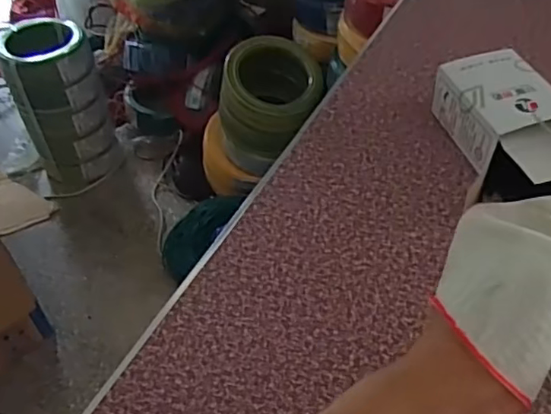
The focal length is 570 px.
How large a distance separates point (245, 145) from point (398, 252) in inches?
31.05

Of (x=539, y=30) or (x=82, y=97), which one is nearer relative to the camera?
(x=539, y=30)

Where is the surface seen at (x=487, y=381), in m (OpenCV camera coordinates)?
(0.088, 0.073, 0.231)

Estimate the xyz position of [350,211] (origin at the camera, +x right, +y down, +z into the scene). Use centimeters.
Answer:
(6.0, 0.4, 46.1)

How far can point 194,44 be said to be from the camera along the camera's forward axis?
1552 millimetres

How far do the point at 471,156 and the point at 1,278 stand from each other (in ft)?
2.679

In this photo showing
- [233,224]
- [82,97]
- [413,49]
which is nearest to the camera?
[233,224]

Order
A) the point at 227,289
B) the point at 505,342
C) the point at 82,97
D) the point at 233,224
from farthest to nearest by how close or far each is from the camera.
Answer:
1. the point at 82,97
2. the point at 233,224
3. the point at 227,289
4. the point at 505,342

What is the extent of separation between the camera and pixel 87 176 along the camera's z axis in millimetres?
1446

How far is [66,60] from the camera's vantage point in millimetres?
1287

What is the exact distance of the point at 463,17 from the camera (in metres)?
0.676

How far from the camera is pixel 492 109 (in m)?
0.468

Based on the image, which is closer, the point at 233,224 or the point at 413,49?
the point at 233,224

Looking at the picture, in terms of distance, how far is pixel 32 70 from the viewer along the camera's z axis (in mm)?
1288

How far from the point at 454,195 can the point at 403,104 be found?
128 mm

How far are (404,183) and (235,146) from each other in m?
0.754

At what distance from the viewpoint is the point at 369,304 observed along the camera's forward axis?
0.394m

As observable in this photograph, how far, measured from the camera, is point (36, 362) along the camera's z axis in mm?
1064

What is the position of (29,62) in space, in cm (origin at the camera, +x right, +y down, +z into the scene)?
(-52.2, -29.9, 127.6)

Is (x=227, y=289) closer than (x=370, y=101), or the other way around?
(x=227, y=289)

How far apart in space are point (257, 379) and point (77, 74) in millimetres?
1115

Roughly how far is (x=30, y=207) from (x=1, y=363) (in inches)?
11.98

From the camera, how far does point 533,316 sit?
22.5 cm
